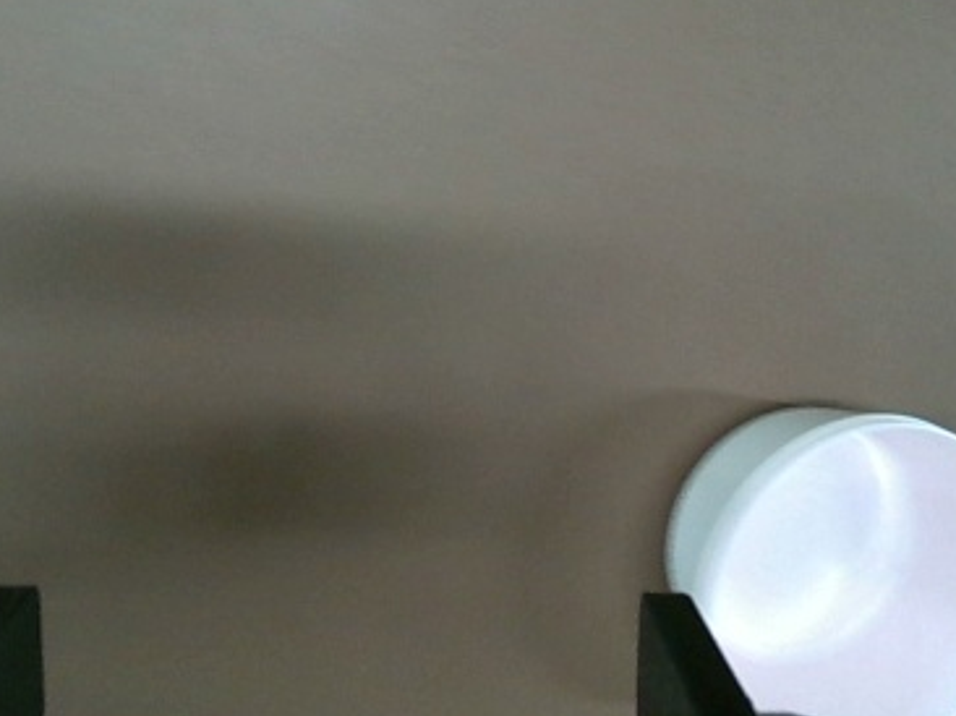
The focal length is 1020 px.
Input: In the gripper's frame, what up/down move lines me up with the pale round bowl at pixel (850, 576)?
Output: Down by 8.6 cm.
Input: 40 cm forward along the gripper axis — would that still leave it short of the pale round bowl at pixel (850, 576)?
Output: No.
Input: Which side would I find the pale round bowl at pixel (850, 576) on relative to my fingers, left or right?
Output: Right.
